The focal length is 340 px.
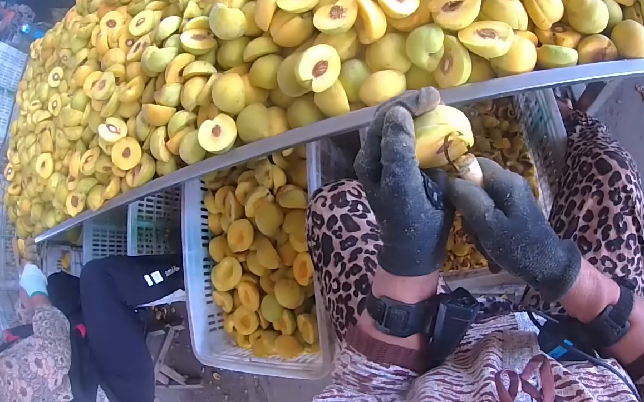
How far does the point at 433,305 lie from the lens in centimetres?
28.9

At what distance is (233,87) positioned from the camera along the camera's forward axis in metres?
0.480

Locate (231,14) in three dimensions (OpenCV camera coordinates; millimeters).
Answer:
(-150, -283, 457)

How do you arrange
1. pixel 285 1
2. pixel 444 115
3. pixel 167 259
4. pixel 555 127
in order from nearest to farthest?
pixel 444 115 → pixel 285 1 → pixel 555 127 → pixel 167 259

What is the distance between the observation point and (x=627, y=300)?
0.632ft

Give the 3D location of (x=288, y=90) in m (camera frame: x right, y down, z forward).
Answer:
(-0.051, -0.155, 0.465)

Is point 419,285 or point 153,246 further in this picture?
point 153,246

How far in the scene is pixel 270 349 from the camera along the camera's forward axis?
2.315 ft

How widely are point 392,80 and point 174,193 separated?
87.8 cm

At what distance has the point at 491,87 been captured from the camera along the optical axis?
1.211ft

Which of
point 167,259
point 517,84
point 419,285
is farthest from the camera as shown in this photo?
point 167,259

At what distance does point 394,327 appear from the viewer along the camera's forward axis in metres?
0.289

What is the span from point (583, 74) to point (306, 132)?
15.08 inches

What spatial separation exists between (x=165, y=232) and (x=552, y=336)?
3.578 feet

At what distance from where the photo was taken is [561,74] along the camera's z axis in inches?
12.84

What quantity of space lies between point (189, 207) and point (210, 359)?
356 mm

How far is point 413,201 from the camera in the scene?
0.837 ft

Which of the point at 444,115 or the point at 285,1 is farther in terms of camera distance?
the point at 285,1

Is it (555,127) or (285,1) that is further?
(555,127)

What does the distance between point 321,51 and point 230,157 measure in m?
0.216

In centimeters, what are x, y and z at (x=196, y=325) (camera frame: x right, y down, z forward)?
(-30.6, 28.7, 73.0)

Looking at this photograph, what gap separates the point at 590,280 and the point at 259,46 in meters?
0.518

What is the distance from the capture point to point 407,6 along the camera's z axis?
1.234 feet
